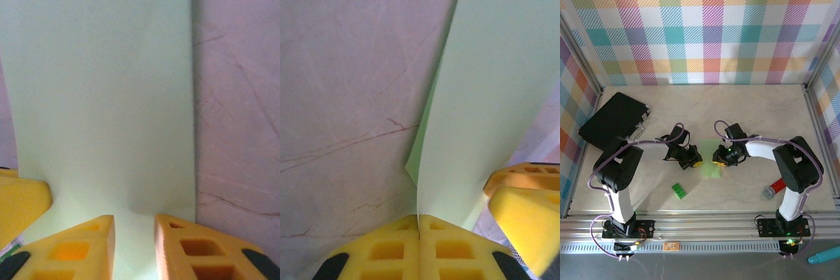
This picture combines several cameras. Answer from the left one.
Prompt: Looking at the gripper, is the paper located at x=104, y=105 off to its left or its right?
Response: left

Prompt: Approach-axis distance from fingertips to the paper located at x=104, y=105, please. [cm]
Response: approx. 1.5cm

